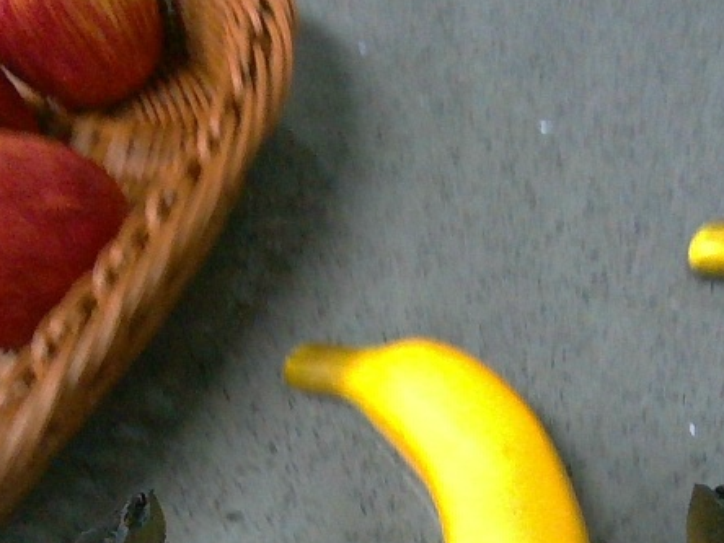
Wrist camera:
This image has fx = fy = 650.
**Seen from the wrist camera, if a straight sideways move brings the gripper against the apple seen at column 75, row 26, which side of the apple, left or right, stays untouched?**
left

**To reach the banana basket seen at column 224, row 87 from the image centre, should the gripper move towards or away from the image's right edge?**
away from

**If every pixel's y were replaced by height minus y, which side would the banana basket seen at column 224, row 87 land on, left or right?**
left

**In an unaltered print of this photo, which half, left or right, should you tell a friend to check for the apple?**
left

